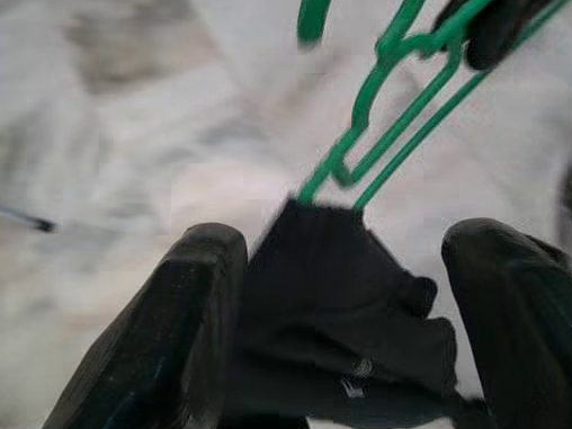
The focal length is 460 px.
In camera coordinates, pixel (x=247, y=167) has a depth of 90.5 cm.
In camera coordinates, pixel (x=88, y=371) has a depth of 6.1 cm.
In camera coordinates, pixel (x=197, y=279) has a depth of 7.1 cm.
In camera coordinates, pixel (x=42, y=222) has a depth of 95.5 cm.
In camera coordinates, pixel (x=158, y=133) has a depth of 96.3 cm.
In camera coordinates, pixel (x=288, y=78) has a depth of 93.2 cm.
